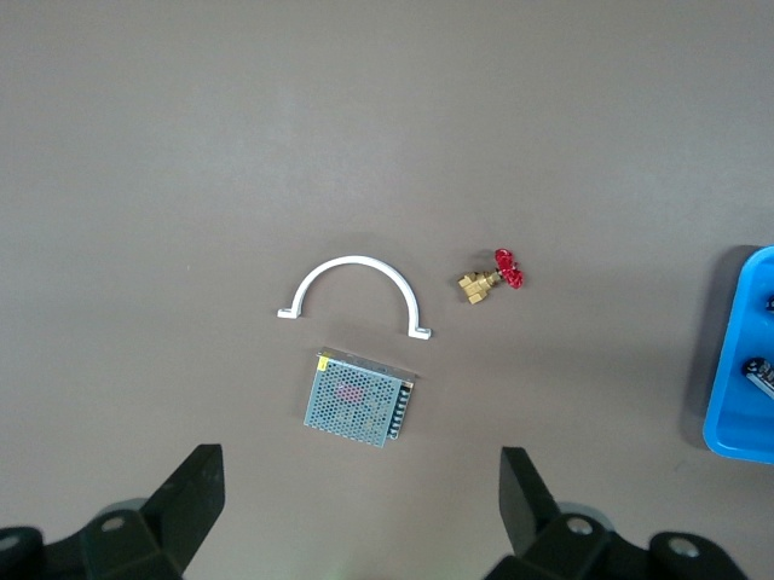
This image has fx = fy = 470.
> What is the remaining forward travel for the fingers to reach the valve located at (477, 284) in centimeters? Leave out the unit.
41.7
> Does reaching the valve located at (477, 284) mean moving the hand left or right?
right
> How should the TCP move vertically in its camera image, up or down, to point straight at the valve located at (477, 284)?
up
